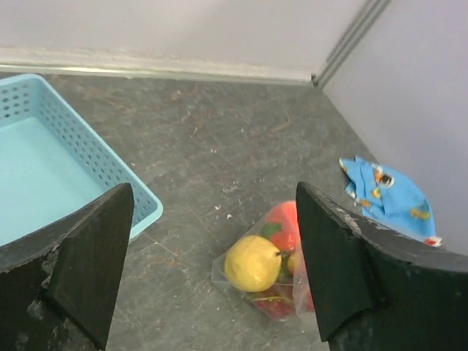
open gripper how much for the yellow fruit @ (252, 261)? Measure in centimetres. -> 7.7 centimetres
If I'm looking through this camera, how far away is the yellow fruit @ (252, 261)? Measure in centimetres. -> 44.3 centimetres
